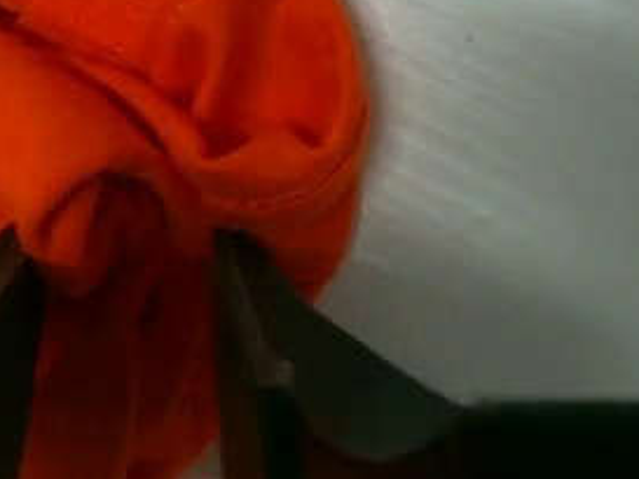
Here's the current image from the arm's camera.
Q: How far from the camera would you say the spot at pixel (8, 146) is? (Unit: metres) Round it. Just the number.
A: 0.13
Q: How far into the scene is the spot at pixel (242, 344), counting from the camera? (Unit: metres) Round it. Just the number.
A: 0.11
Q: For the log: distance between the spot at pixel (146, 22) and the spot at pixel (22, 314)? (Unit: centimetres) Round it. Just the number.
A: 5
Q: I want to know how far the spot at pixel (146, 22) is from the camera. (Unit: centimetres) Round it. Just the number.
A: 13
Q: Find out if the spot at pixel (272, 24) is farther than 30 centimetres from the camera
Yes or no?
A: No.
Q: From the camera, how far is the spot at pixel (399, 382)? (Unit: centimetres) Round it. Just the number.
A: 9
